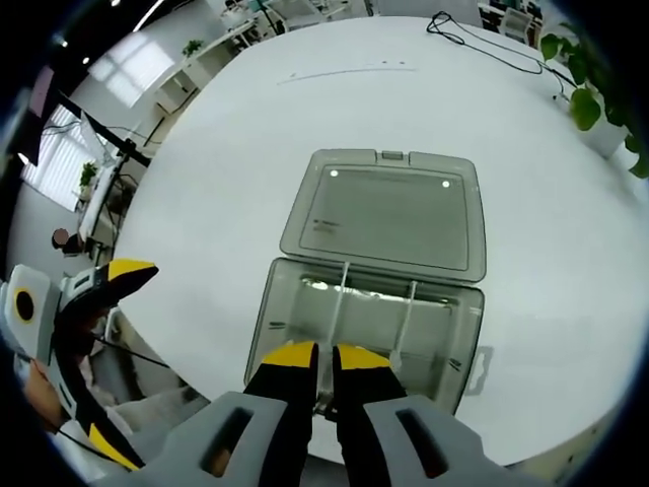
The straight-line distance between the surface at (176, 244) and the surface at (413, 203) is 33cm.
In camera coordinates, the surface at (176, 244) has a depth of 28cm.
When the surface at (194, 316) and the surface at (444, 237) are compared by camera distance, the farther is the surface at (194, 316).
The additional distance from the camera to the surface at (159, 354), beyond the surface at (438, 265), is 9cm.
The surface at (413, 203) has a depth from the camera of 17cm.
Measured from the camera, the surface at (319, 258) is 17cm away.
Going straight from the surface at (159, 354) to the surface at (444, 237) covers 40cm.
